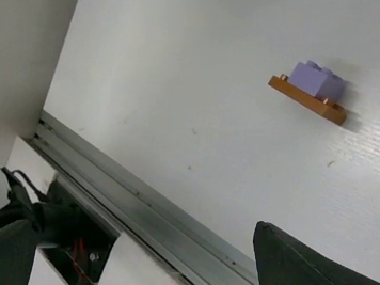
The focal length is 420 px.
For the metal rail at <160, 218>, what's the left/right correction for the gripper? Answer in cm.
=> right by 0.7 cm
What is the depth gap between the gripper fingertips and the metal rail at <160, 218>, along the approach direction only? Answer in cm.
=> 20.1 cm
